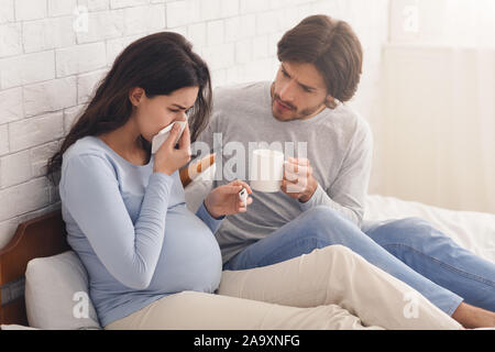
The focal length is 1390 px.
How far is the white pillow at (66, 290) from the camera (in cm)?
314.5
